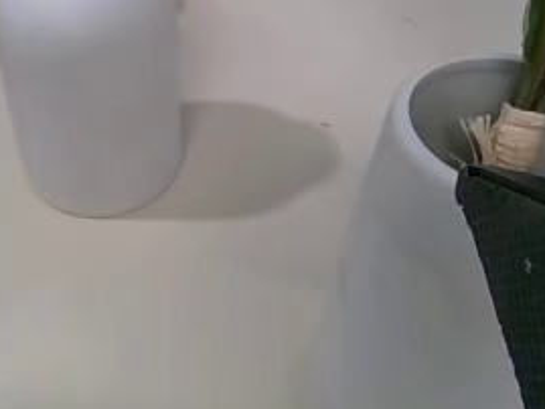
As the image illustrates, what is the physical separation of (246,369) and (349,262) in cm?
8.5

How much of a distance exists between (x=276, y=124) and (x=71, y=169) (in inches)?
4.39

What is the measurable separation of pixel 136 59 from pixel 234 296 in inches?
4.02

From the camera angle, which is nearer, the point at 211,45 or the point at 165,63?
the point at 165,63

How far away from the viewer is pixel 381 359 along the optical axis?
0.234 m

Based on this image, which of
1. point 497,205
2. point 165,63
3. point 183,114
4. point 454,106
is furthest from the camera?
point 183,114

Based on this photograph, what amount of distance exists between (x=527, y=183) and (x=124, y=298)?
246mm

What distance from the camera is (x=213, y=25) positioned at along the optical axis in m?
0.446

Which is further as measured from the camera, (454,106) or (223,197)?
(223,197)

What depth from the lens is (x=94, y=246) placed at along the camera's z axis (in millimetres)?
340

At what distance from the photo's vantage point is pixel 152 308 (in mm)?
321

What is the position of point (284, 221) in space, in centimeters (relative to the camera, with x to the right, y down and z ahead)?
(0.4, 0.7, 35.6)

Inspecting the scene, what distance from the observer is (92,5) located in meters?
0.278

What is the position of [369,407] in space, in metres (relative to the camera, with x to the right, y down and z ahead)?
(0.027, 0.059, 0.248)

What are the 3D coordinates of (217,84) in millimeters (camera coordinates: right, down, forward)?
(-29, -63, 414)

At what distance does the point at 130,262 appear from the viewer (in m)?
0.336

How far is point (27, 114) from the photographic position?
0.316 m

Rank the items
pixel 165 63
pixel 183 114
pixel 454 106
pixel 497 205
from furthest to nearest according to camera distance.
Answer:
pixel 183 114 > pixel 165 63 > pixel 454 106 > pixel 497 205

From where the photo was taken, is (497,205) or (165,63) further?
(165,63)

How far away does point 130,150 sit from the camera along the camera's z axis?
32.8cm

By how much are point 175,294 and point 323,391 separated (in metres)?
0.078

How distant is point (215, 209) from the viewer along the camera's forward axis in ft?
1.174

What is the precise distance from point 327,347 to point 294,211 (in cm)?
10.1
